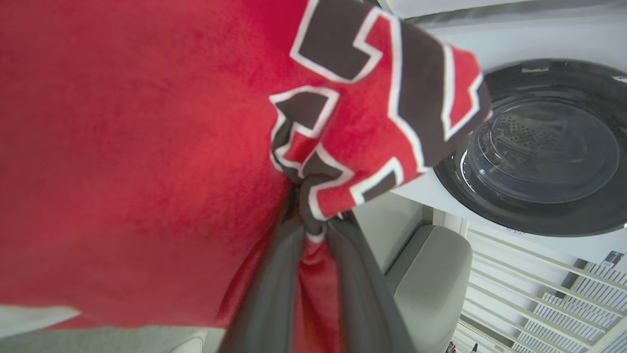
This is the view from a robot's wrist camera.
Report the depth value at the spot at pixel (575,54). -> 34.0 centimetres from the camera.
